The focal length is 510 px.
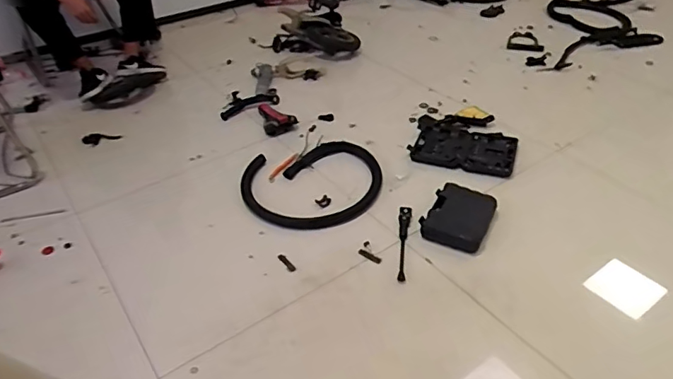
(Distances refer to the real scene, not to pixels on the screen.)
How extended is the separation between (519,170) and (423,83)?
0.748 meters

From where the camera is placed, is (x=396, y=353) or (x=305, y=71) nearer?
(x=396, y=353)

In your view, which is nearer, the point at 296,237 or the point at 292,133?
the point at 296,237

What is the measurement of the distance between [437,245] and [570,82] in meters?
1.395

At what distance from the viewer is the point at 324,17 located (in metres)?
2.678

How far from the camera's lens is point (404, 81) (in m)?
2.428

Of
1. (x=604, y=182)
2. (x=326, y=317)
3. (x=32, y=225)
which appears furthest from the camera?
(x=604, y=182)

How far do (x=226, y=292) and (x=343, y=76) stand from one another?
1406 millimetres

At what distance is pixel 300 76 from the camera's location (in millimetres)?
2458

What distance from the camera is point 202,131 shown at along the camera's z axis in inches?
81.11

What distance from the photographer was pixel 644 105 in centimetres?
223.6

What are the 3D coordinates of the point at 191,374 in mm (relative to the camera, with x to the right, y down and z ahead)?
(-344, 440, 1209)

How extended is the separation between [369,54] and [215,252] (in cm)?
148.6

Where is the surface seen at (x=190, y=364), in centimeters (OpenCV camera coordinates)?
(-35.3, 42.3, 122.8)

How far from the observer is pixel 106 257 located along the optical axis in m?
1.501

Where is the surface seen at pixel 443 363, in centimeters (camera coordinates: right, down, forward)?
(25.9, 42.0, 122.9)

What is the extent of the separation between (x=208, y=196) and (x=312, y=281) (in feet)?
1.672

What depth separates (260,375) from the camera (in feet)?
3.979

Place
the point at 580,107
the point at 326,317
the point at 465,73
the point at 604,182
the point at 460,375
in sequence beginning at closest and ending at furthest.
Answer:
the point at 460,375, the point at 326,317, the point at 604,182, the point at 580,107, the point at 465,73

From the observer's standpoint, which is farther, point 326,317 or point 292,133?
point 292,133

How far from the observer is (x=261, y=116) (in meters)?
2.160

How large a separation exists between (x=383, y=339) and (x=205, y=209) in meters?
0.736

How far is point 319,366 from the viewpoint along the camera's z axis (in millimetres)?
1247
